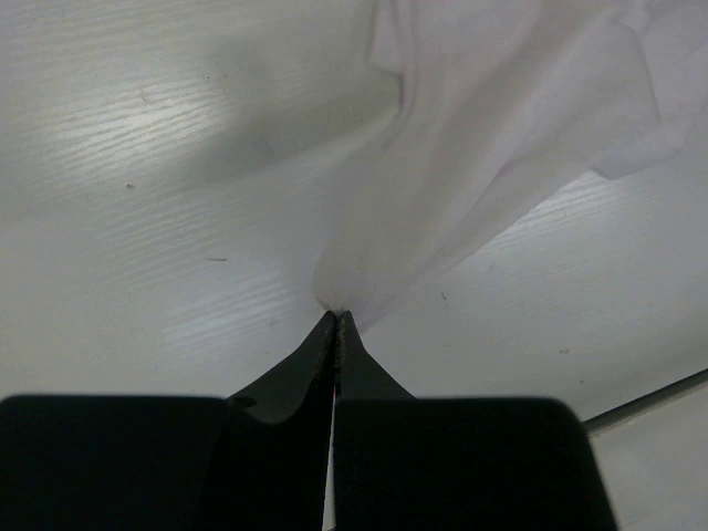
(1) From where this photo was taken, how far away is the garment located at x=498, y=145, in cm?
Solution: approximately 24.1 centimeters
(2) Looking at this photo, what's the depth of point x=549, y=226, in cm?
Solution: approximately 28.9 centimeters
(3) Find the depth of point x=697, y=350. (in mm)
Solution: approximately 373 millimeters
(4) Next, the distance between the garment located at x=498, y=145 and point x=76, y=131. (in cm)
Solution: approximately 21.7 centimeters
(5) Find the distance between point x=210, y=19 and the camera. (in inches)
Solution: approximately 8.0 inches
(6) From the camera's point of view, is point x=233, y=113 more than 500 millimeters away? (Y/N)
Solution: N
